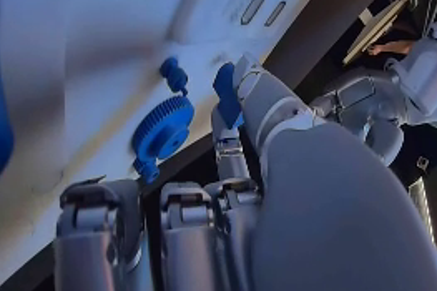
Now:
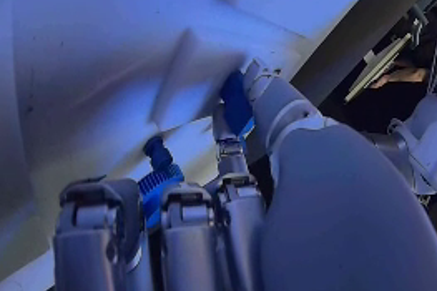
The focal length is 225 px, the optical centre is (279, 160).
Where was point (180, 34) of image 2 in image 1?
out of view
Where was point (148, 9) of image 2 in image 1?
out of view
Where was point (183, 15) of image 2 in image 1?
out of view
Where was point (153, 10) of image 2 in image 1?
out of view
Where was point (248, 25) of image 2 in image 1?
out of view
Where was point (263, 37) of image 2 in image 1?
out of view
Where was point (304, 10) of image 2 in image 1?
out of view
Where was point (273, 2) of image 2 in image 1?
out of view
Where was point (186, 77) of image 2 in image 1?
out of view
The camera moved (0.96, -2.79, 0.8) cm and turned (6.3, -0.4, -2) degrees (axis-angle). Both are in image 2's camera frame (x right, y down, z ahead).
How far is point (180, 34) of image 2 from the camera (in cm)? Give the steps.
Match in image 1: out of view, so can't triangulate
Estimated depth ≈ 8.2 cm
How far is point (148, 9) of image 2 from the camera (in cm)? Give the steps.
Match in image 1: out of view, so can't triangulate
Estimated depth ≈ 6.3 cm
